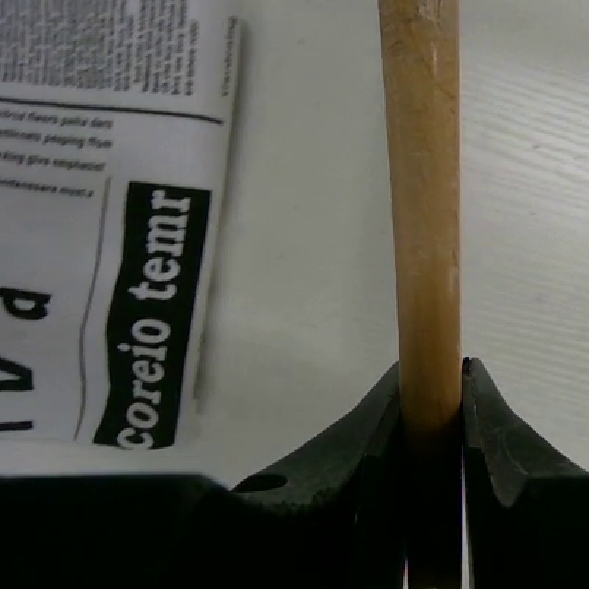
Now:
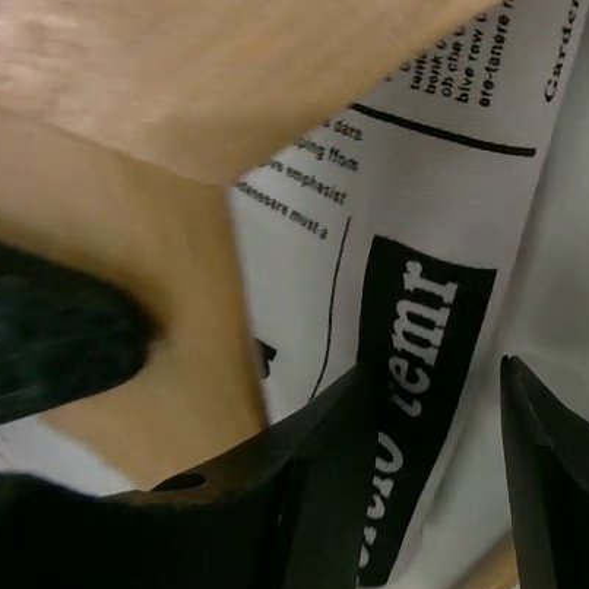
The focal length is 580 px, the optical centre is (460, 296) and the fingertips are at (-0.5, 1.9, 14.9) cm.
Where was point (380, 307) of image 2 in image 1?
[137, 227]
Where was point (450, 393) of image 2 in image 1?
[195, 272]
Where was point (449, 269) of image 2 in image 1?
[182, 191]
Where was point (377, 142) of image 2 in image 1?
[124, 126]
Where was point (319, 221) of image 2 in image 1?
[85, 187]
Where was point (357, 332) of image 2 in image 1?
[121, 249]
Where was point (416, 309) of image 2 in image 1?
[163, 220]
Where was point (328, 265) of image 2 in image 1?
[95, 211]
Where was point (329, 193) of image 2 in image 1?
[91, 167]
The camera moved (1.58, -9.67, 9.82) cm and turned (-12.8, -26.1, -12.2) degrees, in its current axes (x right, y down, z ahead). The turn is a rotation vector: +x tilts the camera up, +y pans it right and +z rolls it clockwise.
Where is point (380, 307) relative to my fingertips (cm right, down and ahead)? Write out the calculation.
In image 1: (137, 227)
Lens distortion: small
Corrected for the turn = (137, 227) rotated by (12.8, 26.1, 12.2) degrees = (452, 69)
Disparity in y = 69 - 307 = -238 px
Pixels from centre = 69 - 296 = -227 px
Depth = (focal length · move down - pixels from centre · move ahead) / disparity = (580 · (-9.67) - (-227) · 9.82) / (-238) = (-5608.6 - (-2229.14)) / (-238) = -3379.46 / (-238) = 14.2 cm
Right of the camera = (x - centre x) · depth / focal length = (380 - 460) · 14.2 / 580 = -2.0 cm
Down from the camera = (y - centre y) · depth / focal length = (307 - 296) · 14.2 / 580 = 0.3 cm
From the fingertips = (right, down, depth) - fingertips = (-2.0, 0.3, 14.2) - (-0.5, 1.9, 14.9) = (-1.5, -1.6, -0.7) cm
Would closing now pinch that exact spot? maybe
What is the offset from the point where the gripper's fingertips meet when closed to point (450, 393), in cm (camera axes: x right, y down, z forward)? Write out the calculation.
In image 1: (195, 272)
Lens distortion: small
Corrected for the turn = (195, 272) rotated by (12.8, 26.1, 12.2) degrees = (494, 120)
Disparity in y = 120 - 393 = -273 px
Pixels from centre = 120 - 296 = -176 px
Depth = (focal length · move down - pixels from centre · move ahead) / disparity = (580 · (-9.67) - (-176) · 9.82) / (-273) = (-5608.6 - (-1728.32)) / (-273) = -3880.28 / (-273) = 14.2 cm
Right of the camera = (x - centre x) · depth / focal length = (450 - 460) · 14.2 / 580 = -0.2 cm
Down from the camera = (y - centre y) · depth / focal length = (393 - 296) · 14.2 / 580 = 2.4 cm
From the fingertips = (right, down, depth) - fingertips = (-0.2, 2.4, 14.2) - (-0.5, 1.9, 14.9) = (0.3, 0.5, -0.7) cm
Would closing now pinch that exact spot? yes
